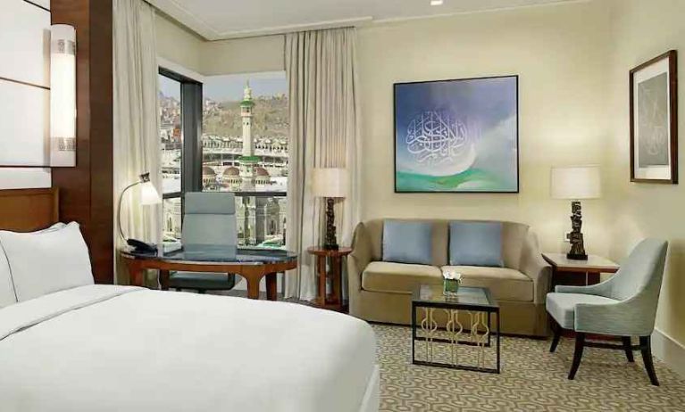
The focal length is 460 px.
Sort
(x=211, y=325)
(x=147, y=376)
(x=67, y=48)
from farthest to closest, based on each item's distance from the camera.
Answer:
(x=67, y=48)
(x=211, y=325)
(x=147, y=376)

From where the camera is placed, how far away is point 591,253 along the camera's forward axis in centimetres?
434

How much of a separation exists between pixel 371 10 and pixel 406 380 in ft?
10.9

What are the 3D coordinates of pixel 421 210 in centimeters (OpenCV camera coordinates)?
(82, 4, 473)

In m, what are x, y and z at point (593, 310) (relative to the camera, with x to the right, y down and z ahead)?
(1.59, 0.67, 2.91)

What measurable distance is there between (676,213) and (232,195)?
3500 mm

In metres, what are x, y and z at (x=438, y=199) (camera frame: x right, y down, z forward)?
(0.98, -0.07, 4.68)

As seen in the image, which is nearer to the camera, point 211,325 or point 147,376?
point 147,376

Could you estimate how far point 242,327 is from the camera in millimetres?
1944

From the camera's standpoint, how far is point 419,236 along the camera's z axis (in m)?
4.40

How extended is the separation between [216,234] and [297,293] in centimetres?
120

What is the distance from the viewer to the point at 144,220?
4102 mm

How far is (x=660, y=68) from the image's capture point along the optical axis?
10.6 feet

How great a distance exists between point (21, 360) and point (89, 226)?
1777 mm

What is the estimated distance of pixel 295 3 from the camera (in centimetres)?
421

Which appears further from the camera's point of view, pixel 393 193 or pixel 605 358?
pixel 393 193

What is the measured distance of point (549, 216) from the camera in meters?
4.40

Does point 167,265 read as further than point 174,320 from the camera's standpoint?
Yes

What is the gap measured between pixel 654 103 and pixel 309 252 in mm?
3078

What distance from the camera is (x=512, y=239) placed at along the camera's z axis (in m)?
4.27

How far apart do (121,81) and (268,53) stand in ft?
5.90

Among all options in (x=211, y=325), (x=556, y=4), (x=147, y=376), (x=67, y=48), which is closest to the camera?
(x=147, y=376)

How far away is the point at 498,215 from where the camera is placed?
452 cm
